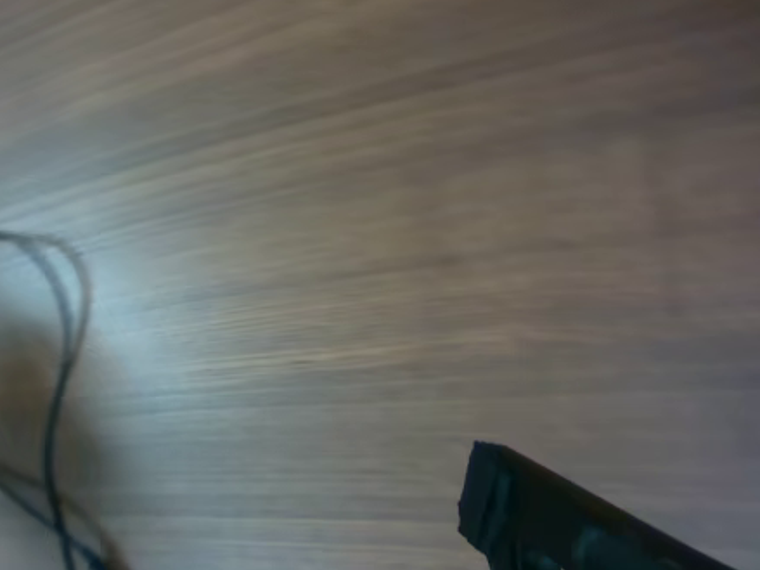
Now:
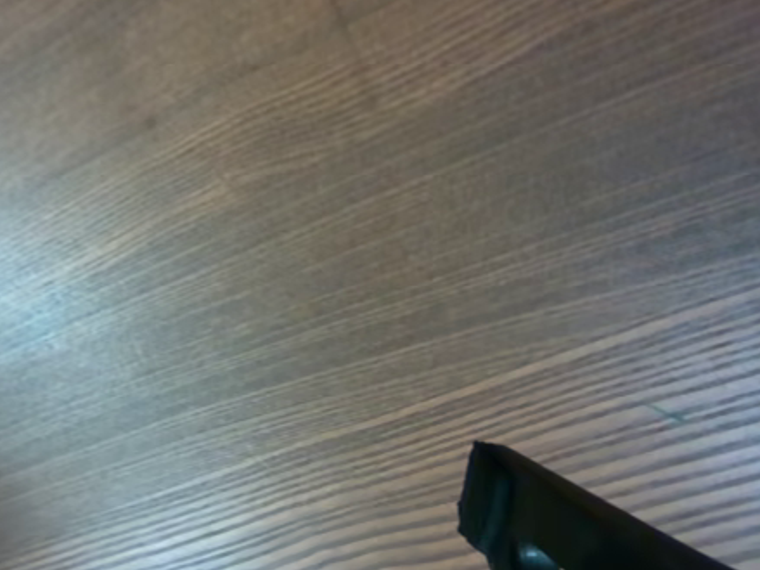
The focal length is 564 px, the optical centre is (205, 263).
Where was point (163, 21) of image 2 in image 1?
[489, 183]
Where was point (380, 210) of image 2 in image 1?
[658, 407]
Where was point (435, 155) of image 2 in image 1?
[733, 376]
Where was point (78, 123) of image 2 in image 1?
[381, 240]
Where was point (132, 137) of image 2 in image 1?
[428, 267]
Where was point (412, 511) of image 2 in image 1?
out of view
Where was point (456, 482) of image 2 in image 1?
out of view
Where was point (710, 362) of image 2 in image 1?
out of view
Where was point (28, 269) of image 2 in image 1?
[288, 345]
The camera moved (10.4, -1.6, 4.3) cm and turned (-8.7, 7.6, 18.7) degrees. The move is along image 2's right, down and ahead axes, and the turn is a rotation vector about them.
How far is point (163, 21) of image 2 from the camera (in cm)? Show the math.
Match in image 1: (489, 183)
Lens distortion: small
Without the rotation = (489, 183) rotated by (8.7, -7.6, -18.7) degrees = (359, 25)
Shift in x = 359 - 163 = 196 px
Pixels from centre = 359 - 205 = 154 px
Depth = (focal length * move right - pixels from centre * move ahead) / shift = (564 * 10.4 - 154 * 4.3) / 196 = (5865.6 - 662.2) / 196 = 5203.4 / 196 = 26.5 cm
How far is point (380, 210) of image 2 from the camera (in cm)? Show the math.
Match in image 1: (658, 407)
Lens distortion: small
Without the rotation = (658, 407) rotated by (8.7, -7.6, -18.7) degrees = (551, 186)
Shift in x = 551 - 380 = 171 px
Pixels from centre = 551 - 205 = 346 px
Depth = (focal length * move right - pixels from centre * move ahead) / shift = (564 * 10.4 - 346 * 4.3) / 171 = (5865.6 - 1487.8) / 171 = 4377.8 / 171 = 25.6 cm
